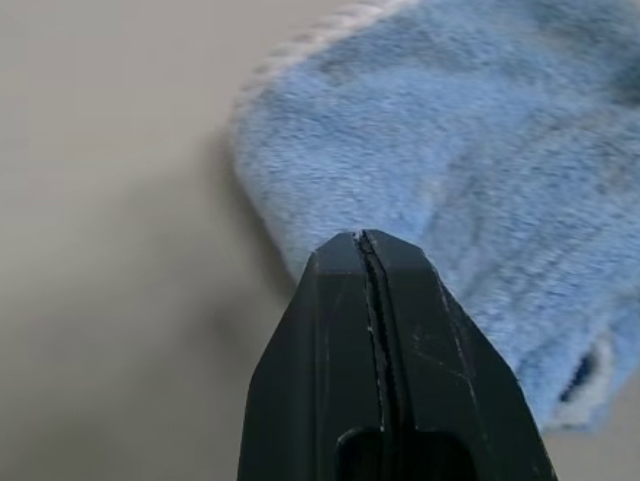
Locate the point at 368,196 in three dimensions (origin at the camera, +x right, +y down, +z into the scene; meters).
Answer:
(0.011, -0.010, 0.133)

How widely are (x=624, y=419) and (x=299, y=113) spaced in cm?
10.6

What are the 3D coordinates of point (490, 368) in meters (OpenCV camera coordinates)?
(0.019, 0.015, 0.066)

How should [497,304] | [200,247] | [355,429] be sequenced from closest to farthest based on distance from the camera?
[355,429] → [497,304] → [200,247]

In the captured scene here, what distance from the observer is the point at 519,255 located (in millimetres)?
125

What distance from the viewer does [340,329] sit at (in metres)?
0.068

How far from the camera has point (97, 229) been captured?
17.0 cm

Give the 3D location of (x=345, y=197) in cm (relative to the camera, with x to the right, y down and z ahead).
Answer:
(0.6, -1.0, 13.2)

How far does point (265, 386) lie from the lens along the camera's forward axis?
0.210ft

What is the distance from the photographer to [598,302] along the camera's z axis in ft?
0.422

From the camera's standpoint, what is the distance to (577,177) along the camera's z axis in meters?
0.134

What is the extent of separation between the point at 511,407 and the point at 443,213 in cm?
7.5

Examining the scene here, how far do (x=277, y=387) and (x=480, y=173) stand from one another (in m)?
0.092

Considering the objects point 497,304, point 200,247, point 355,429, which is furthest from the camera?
point 200,247

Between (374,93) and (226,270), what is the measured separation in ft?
0.199

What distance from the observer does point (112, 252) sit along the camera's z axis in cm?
16.4

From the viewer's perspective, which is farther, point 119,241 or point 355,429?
point 119,241

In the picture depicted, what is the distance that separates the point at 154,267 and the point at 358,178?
64 millimetres

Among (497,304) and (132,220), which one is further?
(132,220)

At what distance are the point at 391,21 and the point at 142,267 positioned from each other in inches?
3.90

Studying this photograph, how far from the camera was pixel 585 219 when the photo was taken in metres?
0.128

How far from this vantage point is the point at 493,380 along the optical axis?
0.213ft

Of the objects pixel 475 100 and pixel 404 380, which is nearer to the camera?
pixel 404 380
